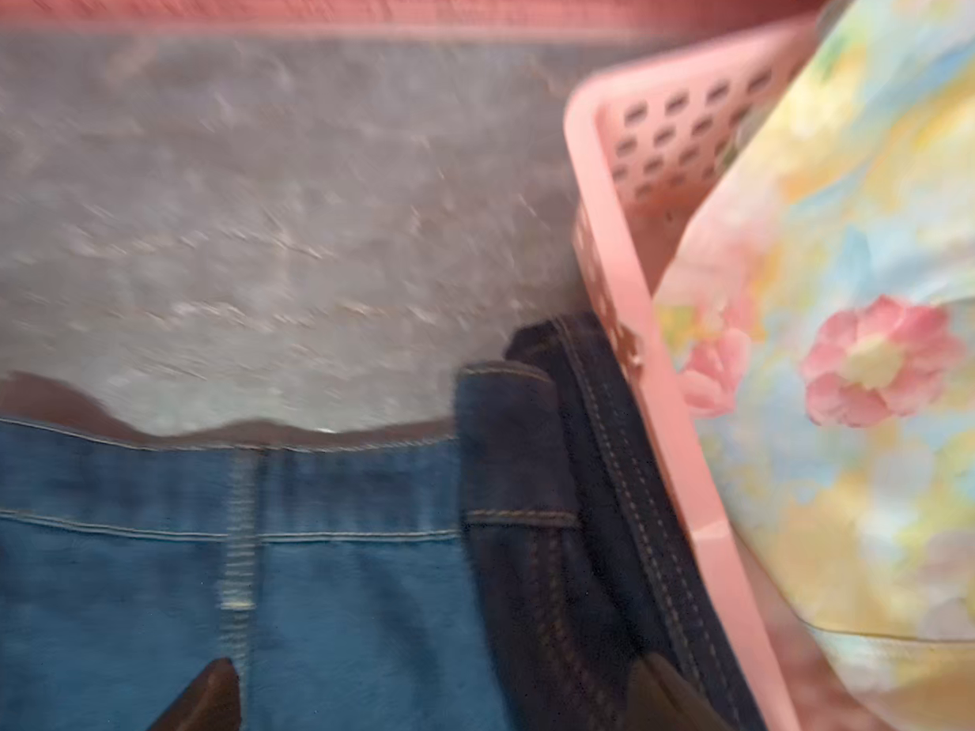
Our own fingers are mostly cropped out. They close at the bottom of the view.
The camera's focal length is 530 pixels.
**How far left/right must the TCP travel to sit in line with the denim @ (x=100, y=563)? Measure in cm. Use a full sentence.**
Lining my fingers up with the denim @ (x=100, y=563) takes a sideways move of 14.2 centimetres left.

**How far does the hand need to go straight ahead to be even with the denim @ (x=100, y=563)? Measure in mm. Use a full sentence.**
The along-axis distance from the fingertips to the denim @ (x=100, y=563) works out to 110 millimetres.

